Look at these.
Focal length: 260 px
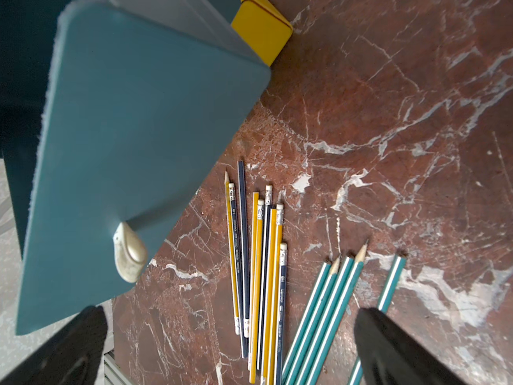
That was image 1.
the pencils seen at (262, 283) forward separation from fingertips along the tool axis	140 mm.
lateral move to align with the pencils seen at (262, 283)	Right: 35 mm.
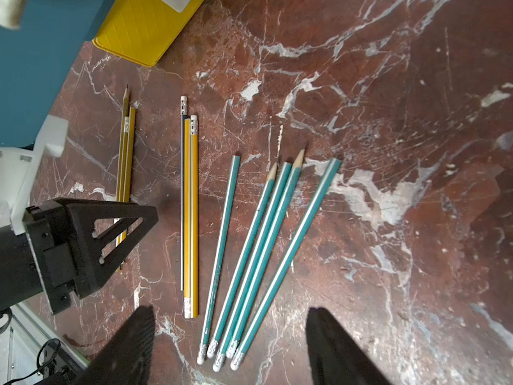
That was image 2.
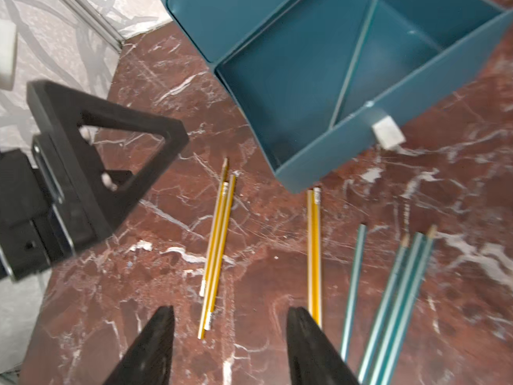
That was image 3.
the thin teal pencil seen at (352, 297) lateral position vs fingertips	Right: 123 mm.
